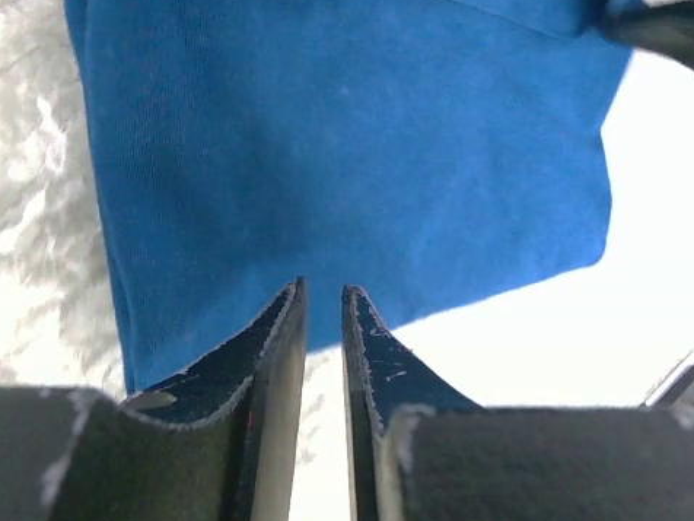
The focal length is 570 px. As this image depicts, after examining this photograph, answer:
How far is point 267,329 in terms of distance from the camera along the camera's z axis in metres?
0.109

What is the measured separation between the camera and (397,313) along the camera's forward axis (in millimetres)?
216

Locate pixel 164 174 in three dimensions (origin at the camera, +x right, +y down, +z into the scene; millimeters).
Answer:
(-50, -24, 156)

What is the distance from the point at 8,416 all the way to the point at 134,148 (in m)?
0.128

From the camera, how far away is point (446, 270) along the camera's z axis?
0.220 metres

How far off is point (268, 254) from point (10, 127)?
0.079 meters

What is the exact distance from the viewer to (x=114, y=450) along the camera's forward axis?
40 millimetres

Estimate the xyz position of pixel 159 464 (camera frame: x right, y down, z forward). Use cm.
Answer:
(-1.6, 1.7, 4.8)

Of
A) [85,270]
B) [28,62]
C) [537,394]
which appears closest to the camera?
[28,62]

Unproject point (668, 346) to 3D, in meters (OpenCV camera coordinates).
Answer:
(0.250, 0.067, 0.445)

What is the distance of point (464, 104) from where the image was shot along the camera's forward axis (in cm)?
20.9

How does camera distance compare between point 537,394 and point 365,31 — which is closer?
point 365,31

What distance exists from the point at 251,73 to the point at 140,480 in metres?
0.131

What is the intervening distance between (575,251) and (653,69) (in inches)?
5.27

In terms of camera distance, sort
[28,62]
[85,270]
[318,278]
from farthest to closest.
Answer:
1. [318,278]
2. [85,270]
3. [28,62]

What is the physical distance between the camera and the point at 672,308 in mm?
427

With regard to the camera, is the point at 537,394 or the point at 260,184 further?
the point at 537,394

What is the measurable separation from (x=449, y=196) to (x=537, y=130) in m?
0.060

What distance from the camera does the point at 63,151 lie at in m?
0.148

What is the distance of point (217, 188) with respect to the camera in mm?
164

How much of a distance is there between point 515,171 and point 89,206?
0.533ft

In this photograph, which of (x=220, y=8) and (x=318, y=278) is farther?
(x=318, y=278)

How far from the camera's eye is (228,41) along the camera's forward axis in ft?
0.494
